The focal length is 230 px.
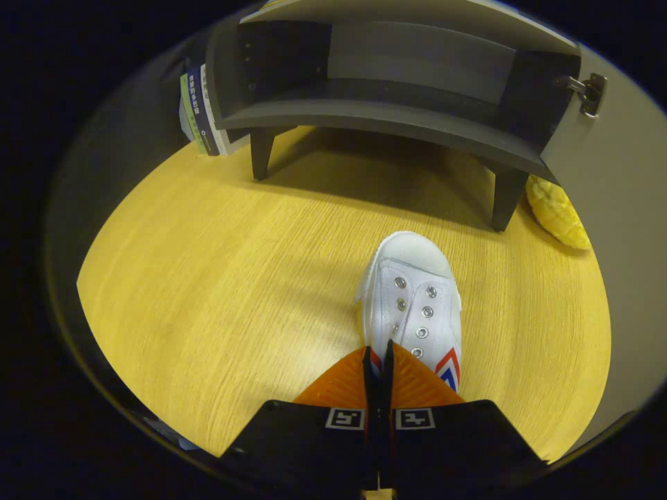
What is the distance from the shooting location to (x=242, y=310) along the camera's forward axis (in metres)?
0.21

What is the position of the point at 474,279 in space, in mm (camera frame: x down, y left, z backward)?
(33, -138, -193)

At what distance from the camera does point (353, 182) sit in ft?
0.95

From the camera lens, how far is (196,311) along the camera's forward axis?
0.22 m

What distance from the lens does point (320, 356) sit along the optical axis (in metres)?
0.17

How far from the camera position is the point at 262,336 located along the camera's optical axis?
0.630 ft

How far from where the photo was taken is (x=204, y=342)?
19.5 cm

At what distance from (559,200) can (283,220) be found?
13.73 inches

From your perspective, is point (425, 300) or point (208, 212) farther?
point (208, 212)

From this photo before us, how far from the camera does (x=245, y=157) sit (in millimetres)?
374

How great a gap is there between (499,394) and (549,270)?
0.588 feet

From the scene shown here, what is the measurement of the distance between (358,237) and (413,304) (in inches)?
4.47

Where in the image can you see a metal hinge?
(587, 90)

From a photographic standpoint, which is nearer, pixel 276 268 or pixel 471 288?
pixel 471 288

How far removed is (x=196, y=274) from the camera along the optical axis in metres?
0.24

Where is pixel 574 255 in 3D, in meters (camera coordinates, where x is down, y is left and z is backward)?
(0.003, -0.330, -0.182)

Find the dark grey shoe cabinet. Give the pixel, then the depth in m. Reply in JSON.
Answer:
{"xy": [377, 121], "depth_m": 0.157}

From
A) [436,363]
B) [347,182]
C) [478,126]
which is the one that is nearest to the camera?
[436,363]

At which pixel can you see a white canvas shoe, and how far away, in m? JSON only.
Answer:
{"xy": [412, 298], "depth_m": 0.146}

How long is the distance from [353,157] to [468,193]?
18.3 cm
